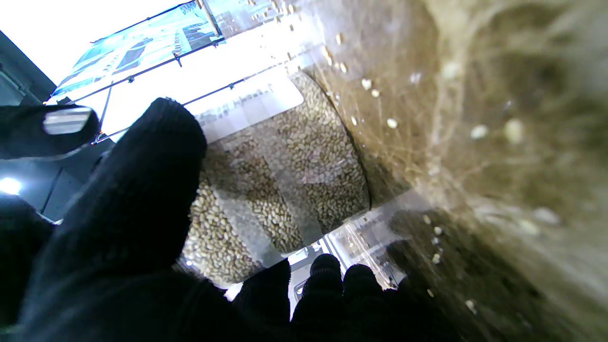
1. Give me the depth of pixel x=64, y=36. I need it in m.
I'd estimate 2.851 m.
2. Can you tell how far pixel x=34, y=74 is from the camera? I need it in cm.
Its depth is about 311.0 cm.
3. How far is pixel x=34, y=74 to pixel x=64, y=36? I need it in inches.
29.5 in
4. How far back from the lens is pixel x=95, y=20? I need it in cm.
Looks like 273.6 cm.
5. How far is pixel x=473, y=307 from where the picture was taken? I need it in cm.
It's 7.4 cm away.
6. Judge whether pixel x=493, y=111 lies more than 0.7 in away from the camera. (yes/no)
yes
